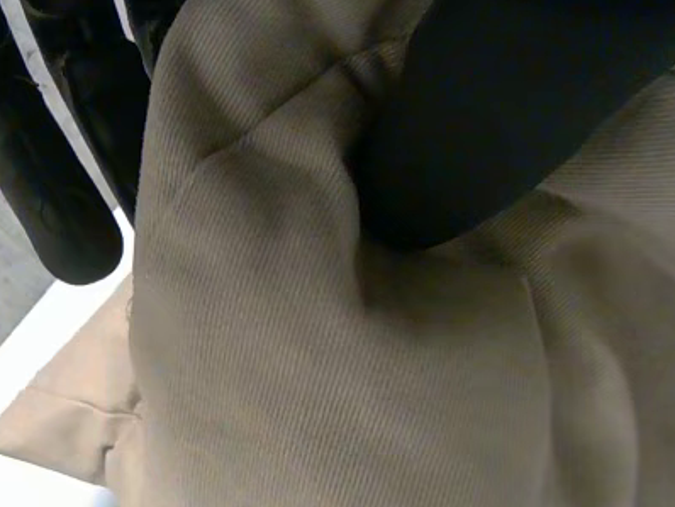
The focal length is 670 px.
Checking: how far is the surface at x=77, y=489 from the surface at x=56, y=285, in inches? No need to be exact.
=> Best guess: 13in.
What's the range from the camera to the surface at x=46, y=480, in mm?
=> It's roughly 391mm from the lens.
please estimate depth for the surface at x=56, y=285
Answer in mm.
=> Its depth is about 644mm.
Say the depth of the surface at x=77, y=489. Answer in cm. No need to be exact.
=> I'd say 36cm.
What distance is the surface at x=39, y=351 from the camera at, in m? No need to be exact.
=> 0.55m or so.
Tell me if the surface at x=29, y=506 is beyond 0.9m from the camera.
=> no
